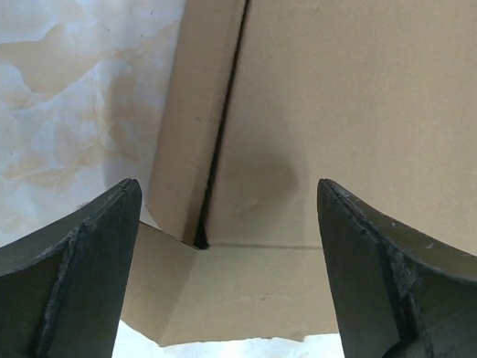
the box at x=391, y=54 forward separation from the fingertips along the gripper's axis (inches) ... 2
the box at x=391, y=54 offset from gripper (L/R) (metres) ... 0.07 right
